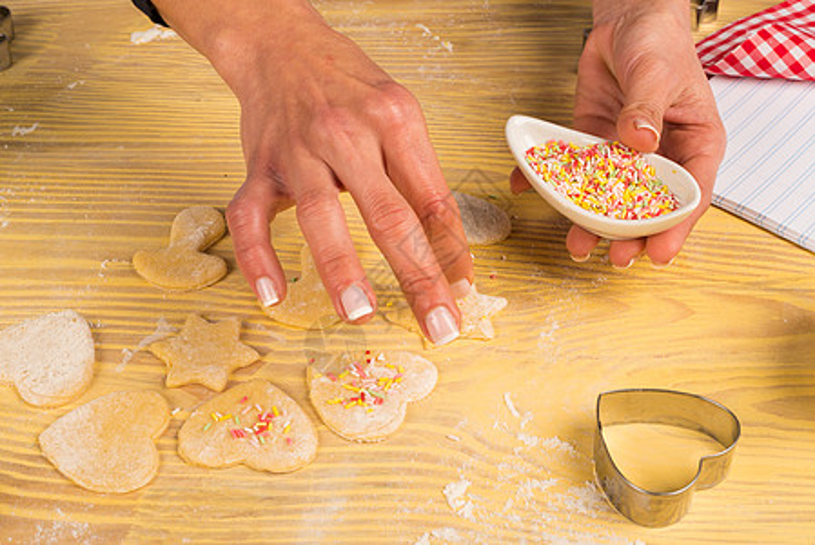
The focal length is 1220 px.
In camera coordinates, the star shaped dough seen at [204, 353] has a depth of 67.7 centimetres.
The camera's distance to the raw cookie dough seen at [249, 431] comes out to 63.7 centimetres.
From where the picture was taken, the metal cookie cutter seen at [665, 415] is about 63.7 centimetres away.
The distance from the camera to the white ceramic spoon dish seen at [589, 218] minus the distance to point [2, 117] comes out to -19.6 centimetres.
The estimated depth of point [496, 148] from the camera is 82.5 centimetres.
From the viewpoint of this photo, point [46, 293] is 72.3 centimetres away.
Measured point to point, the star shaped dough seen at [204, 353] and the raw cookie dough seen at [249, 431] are 6.2 centimetres apart.
